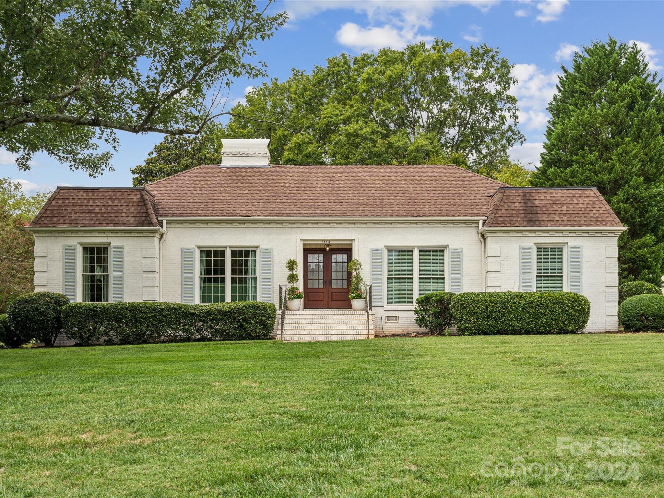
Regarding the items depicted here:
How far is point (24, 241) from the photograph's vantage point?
101 feet

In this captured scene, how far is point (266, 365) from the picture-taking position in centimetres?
991

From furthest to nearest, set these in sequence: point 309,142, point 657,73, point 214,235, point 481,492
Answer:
point 309,142 → point 657,73 → point 214,235 → point 481,492

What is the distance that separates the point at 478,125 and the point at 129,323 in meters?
27.5

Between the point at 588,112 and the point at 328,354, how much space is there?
19245 mm

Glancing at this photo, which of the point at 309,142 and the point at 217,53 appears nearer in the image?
the point at 217,53

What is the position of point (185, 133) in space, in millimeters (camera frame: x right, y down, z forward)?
(-3248, -2566, 12273)

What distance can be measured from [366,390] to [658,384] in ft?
12.6

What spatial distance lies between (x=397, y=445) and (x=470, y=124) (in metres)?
33.8

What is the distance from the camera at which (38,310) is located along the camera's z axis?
15.3 meters

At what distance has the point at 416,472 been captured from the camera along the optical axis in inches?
166

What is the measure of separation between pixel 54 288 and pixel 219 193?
6064mm

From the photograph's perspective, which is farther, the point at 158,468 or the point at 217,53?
the point at 217,53

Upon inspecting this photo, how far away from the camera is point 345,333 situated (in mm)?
16188

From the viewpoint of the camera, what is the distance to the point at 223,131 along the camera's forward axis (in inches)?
1168

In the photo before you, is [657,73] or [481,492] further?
[657,73]

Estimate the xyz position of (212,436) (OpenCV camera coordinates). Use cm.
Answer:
(-112, 177, 521)

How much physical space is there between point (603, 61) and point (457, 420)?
25107 mm

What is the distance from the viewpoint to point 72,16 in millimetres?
12328

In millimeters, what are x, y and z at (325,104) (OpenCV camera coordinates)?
(-393, -9002, 34469)

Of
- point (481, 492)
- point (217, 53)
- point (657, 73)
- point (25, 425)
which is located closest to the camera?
point (481, 492)

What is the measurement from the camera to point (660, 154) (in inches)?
941

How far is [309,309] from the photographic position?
18203mm
